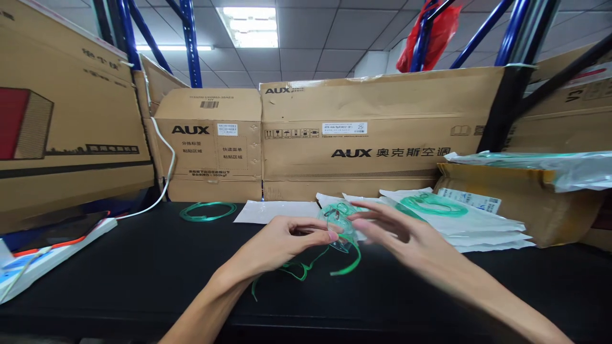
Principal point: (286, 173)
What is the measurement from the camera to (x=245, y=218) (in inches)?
16.18

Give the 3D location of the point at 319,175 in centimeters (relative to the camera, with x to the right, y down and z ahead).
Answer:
(11.7, 1.1, 52.8)

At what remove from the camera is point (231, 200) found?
561mm

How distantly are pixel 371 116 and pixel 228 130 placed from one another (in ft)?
1.530

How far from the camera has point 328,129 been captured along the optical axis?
1.600ft

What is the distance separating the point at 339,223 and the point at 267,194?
14.40 inches

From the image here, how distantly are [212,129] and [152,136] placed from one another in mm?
208

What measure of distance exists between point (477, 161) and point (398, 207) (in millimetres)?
247

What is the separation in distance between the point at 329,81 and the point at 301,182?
0.455 m

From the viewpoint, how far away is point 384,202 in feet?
1.716

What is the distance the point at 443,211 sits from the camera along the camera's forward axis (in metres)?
0.398

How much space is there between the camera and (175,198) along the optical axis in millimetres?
578

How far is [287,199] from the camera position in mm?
562

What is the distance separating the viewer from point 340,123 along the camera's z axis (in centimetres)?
48.6

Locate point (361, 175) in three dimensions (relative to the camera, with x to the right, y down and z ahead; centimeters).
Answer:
(26.2, 1.1, 52.6)

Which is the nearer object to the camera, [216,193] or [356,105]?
[356,105]

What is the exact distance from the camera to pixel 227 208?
0.501 meters

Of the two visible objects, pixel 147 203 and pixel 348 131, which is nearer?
pixel 348 131

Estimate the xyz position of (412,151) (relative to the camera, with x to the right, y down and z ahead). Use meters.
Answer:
(0.415, -0.094, 0.496)

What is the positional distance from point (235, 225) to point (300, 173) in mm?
290

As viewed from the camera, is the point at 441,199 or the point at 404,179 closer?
the point at 441,199
